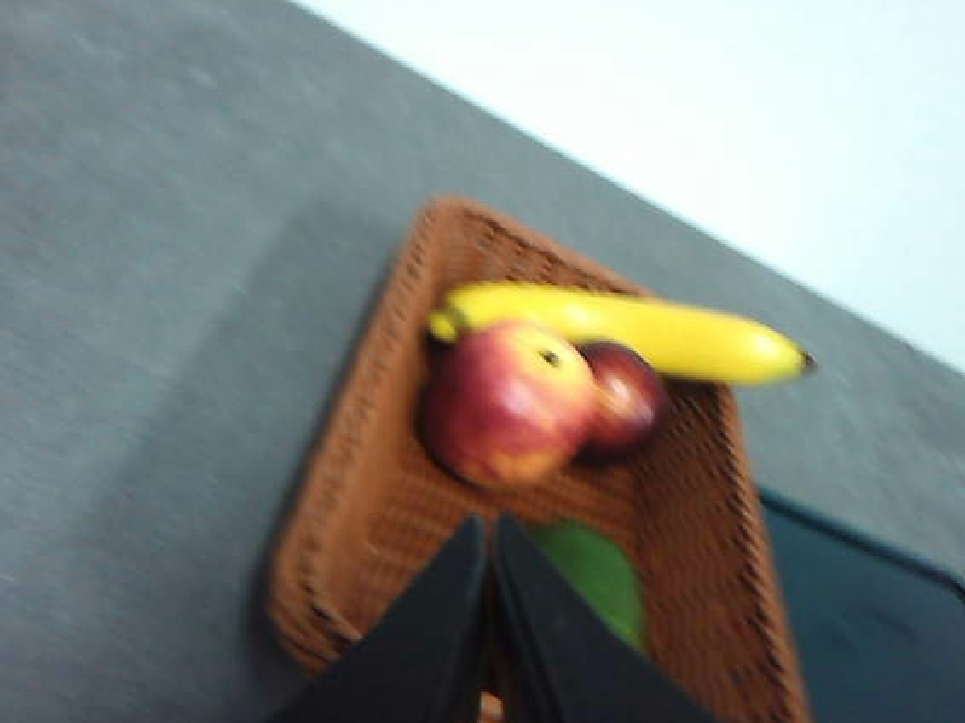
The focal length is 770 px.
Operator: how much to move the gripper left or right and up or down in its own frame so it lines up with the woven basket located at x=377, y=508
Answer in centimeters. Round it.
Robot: Left 5 cm, down 10 cm
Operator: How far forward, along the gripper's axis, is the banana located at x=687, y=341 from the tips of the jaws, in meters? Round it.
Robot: Approx. 0.27 m
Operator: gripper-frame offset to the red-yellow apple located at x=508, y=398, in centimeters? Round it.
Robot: Right 1 cm, down 6 cm, forward 18 cm
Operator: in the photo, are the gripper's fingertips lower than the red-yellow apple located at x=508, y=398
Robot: Yes
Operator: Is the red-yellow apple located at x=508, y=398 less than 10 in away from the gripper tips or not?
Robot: Yes
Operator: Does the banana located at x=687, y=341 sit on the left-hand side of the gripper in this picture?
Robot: No
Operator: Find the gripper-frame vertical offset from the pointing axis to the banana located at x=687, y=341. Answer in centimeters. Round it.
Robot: Down 7 cm
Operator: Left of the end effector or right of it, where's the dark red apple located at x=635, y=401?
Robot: Right
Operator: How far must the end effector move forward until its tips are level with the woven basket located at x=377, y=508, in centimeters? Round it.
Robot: Approx. 17 cm
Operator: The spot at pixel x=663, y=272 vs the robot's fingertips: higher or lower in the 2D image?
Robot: Higher
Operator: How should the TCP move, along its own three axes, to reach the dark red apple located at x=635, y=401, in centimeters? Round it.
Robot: Right 7 cm, down 8 cm, forward 23 cm
